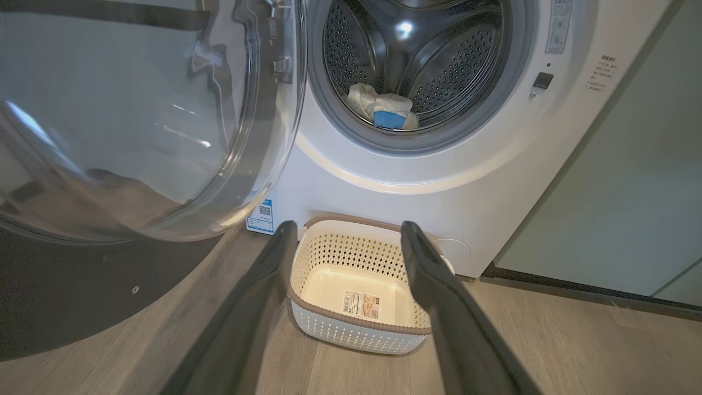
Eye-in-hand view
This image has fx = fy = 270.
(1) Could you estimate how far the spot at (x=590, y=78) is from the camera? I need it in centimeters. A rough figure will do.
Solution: 36
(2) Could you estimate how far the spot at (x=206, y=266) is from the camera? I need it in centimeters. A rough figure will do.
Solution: 63
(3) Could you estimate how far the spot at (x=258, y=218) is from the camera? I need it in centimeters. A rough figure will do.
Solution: 66
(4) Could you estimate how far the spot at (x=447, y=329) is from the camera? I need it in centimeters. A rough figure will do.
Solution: 7
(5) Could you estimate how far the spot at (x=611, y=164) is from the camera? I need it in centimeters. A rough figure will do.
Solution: 43
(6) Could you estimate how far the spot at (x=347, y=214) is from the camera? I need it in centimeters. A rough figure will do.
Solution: 59
